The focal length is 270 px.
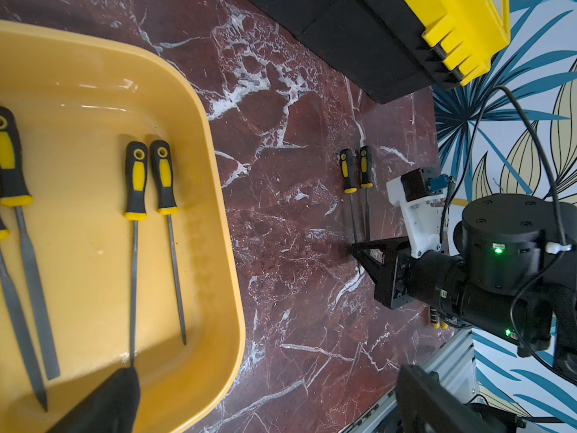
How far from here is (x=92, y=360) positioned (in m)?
0.195

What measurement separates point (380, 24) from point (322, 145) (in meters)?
0.146

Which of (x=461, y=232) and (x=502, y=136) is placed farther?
(x=502, y=136)

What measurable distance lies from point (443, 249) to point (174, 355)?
1.047 feet

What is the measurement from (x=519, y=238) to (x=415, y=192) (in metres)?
0.116

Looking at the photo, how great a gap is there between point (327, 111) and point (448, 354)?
554 mm

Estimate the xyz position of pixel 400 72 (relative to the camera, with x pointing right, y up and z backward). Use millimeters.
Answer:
(162, 197, -418)

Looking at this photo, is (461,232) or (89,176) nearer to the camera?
(89,176)

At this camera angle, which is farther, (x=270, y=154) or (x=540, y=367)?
(x=540, y=367)

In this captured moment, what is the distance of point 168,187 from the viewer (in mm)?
233

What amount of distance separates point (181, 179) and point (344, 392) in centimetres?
34.8

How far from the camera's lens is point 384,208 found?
495mm

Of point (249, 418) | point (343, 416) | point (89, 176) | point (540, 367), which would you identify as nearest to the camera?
point (89, 176)

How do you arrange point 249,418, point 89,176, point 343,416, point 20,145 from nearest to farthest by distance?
point 20,145 < point 89,176 < point 249,418 < point 343,416

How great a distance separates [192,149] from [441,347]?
2.067 ft

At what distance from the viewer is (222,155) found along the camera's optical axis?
289 mm

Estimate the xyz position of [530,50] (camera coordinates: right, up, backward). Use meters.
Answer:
(0.476, 0.308, -0.588)

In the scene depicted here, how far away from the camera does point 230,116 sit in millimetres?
300

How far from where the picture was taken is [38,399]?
17.2cm

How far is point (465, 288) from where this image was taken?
279 millimetres

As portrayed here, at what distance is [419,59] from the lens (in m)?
0.376

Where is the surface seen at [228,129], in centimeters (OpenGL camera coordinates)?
(-6.7, 8.9, -29.7)

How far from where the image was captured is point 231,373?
203 mm
